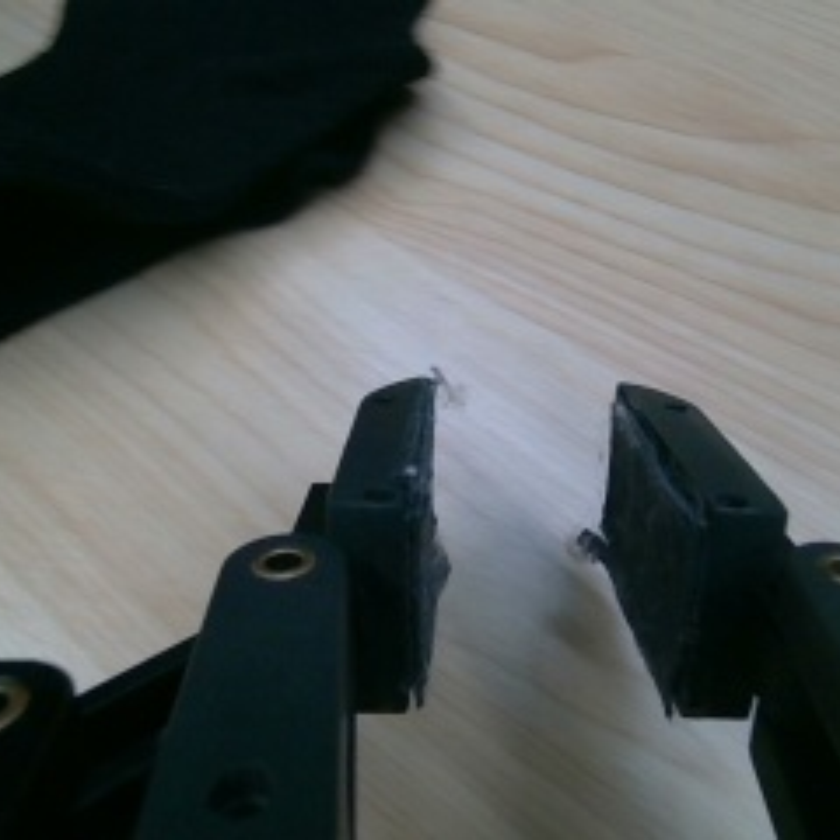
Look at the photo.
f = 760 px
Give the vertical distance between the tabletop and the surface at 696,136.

Its height is 0.0 cm.

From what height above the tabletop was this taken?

The camera is at 11.2 cm.

